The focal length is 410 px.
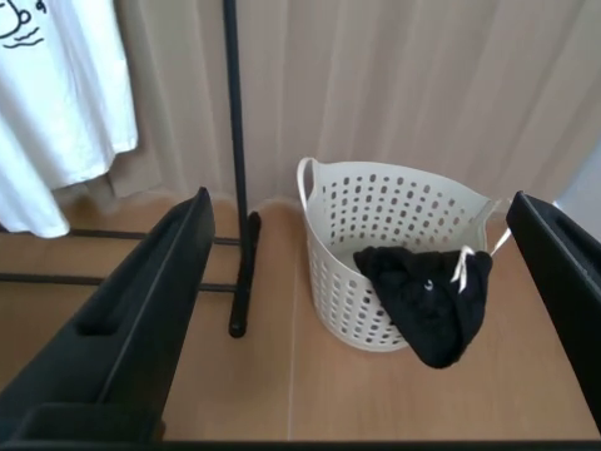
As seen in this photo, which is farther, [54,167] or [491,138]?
[491,138]

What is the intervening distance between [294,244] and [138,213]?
48.2 cm

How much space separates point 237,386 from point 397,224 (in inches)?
22.45

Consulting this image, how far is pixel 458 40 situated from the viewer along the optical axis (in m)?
0.92

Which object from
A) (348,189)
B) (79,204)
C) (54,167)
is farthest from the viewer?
(79,204)

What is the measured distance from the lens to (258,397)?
0.89 meters

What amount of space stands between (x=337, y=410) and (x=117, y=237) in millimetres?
759

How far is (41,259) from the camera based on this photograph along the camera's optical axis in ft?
3.70

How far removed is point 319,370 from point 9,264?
85.4 cm

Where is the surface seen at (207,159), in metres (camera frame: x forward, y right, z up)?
(1.214, -0.267, 0.192)

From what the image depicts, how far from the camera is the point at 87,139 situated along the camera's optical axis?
86.1cm

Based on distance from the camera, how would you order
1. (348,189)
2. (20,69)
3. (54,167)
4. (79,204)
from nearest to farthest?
(20,69) → (54,167) → (348,189) → (79,204)

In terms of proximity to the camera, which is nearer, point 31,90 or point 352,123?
point 31,90

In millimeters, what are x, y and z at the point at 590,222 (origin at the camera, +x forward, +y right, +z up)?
(1128, 856, 9)

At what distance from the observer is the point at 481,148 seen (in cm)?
113.8

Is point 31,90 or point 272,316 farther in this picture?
point 272,316

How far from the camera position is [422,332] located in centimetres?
69.3

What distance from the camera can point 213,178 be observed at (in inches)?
50.14

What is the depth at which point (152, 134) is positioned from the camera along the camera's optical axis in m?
1.11

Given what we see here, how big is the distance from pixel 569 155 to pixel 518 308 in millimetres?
478

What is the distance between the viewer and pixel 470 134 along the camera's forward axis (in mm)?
1106

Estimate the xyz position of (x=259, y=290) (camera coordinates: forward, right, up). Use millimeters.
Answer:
(1092, -104, -171)
